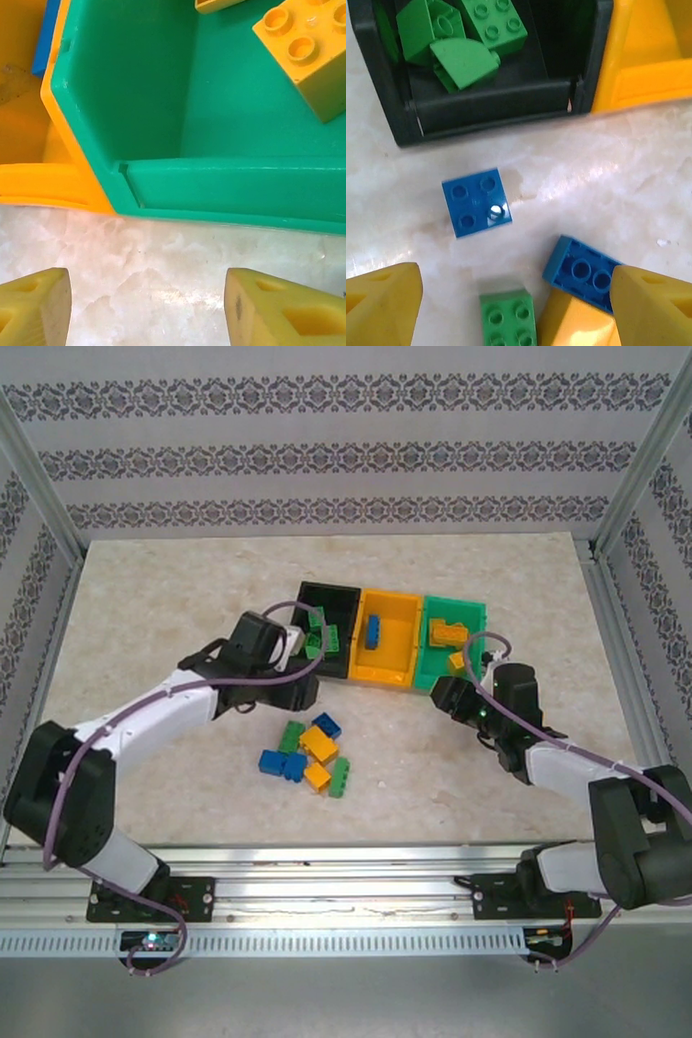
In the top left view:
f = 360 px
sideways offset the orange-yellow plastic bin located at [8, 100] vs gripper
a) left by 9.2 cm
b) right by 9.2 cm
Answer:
a
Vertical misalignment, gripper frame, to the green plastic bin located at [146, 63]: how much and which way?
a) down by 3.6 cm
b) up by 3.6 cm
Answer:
b
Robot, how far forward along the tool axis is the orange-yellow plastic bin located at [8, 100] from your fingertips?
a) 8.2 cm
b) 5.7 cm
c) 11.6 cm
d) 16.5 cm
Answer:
d
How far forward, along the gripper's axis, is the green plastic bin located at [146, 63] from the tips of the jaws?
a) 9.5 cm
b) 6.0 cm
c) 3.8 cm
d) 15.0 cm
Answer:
a
